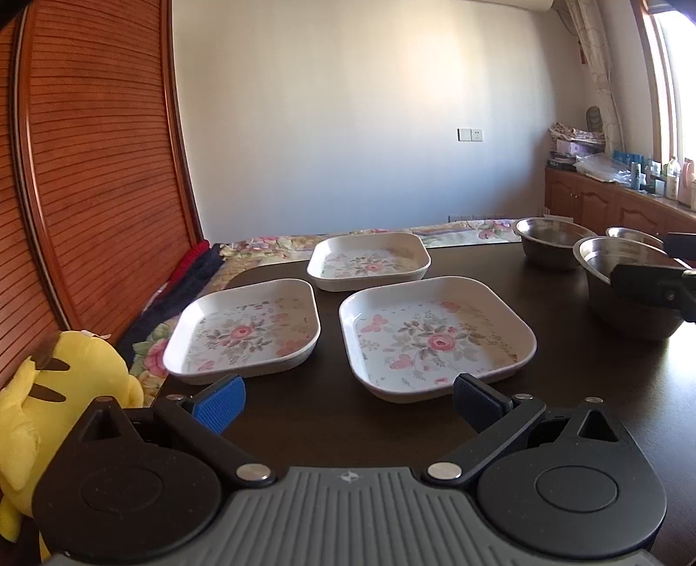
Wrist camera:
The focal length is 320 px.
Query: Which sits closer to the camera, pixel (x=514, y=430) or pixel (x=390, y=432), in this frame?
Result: pixel (x=514, y=430)
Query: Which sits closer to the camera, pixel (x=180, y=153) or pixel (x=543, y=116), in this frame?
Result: pixel (x=180, y=153)
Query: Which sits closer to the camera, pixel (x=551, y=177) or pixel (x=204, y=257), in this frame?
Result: pixel (x=204, y=257)
